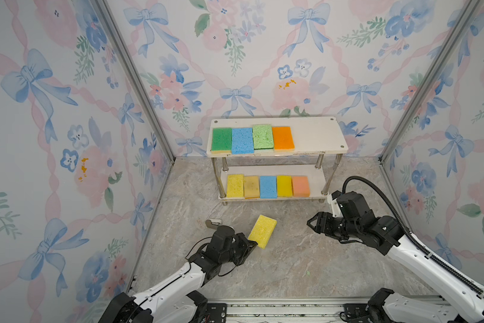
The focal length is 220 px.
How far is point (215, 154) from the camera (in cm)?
76.0
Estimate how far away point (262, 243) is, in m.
0.837
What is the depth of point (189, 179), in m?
1.140
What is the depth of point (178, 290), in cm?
51.6
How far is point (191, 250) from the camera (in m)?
0.727
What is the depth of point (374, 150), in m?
1.239
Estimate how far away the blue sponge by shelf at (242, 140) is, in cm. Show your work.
Real size ≈ 7.7 cm
Opposite edges: (231, 141), (253, 140)
Size in the image = √((253 - 231)² + (141 - 140)²) = 22 px
Depth = focal length · real size / size in the image = 220 · 7.7 / 22 = 77.0 cm
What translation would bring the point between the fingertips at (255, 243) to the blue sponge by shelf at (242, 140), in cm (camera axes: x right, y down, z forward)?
-4.3, -38.1, -6.7
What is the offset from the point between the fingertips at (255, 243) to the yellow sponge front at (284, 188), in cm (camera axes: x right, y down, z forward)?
12.4, -20.7, 15.2
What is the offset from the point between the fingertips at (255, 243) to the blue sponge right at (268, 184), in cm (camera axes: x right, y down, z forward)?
5.0, -22.2, 17.0
